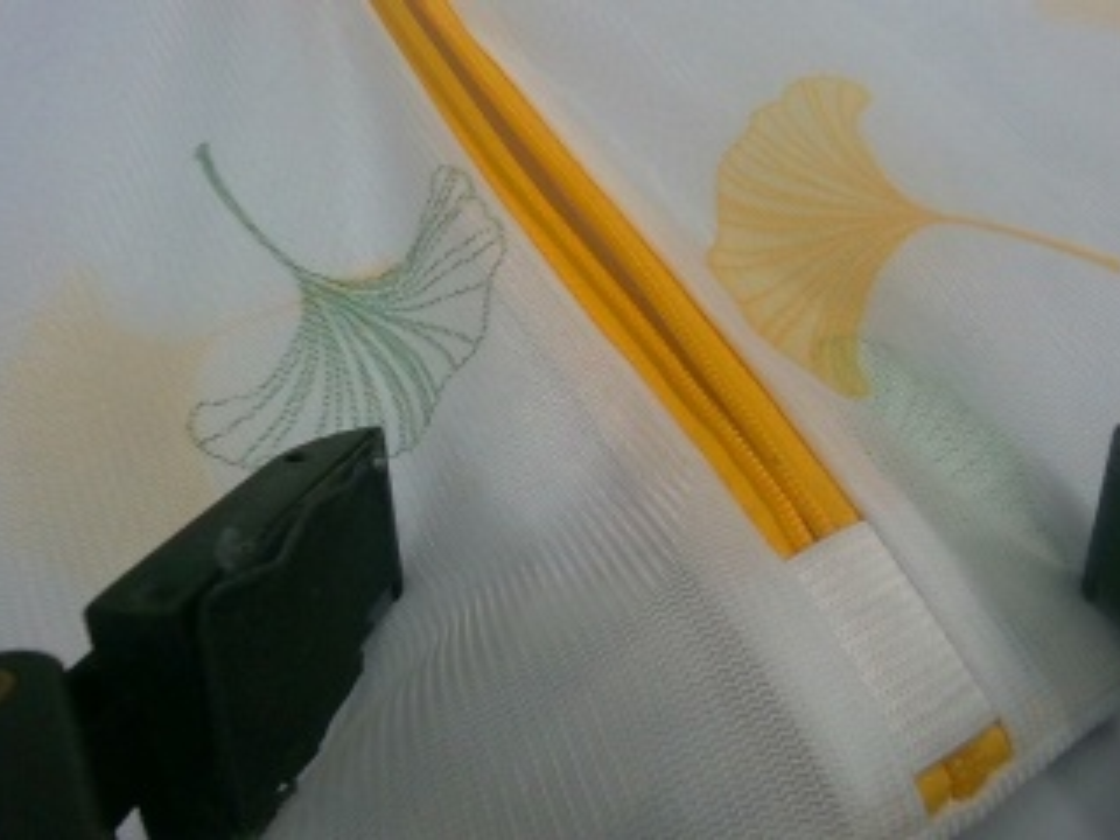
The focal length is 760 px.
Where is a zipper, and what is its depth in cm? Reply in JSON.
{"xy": [635, 299], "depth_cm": 11.4}
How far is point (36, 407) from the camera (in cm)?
10.8
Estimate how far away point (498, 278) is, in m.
0.12
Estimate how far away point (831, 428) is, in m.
0.11
